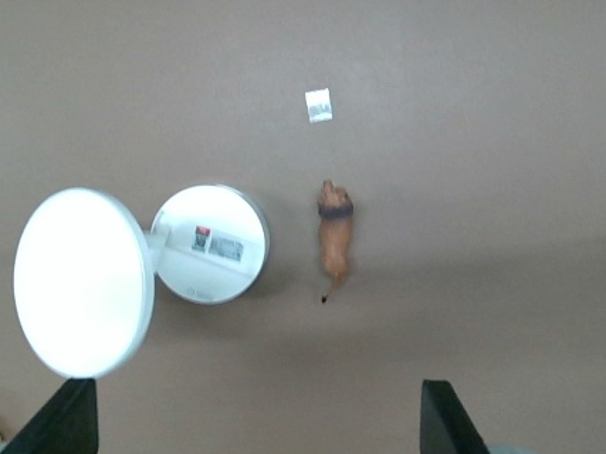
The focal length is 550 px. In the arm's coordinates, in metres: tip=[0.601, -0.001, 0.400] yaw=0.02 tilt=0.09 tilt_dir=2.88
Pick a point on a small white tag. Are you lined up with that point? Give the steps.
Small white tag: at (320, 105)
Going straight down, the gripper lands at: (319, 219)
Error right in the picture ≈ 0.003 m
Error up in the picture ≈ 0.117 m
Picture right, in the arm's axes = (cos(yaw), sin(yaw)) = (cos(0.02), sin(0.02)) = (1.000, 0.020)
Picture up, in the arm's axes = (-sin(yaw), cos(yaw)) = (-0.020, 1.000)
Move = error right × picture right + error up × picture up = 0.003 × (1.000, 0.020) + 0.117 × (-0.020, 1.000) = (0.001, 0.117) m
Target = tip + move = (0.601, -0.001) + (0.001, 0.117) = (0.602, 0.116) m
Distance to move = √(0.001² + 0.117²) = 0.117 m
Lined up (within 0.02 m)? 0.117 ≥ 0.02, so no
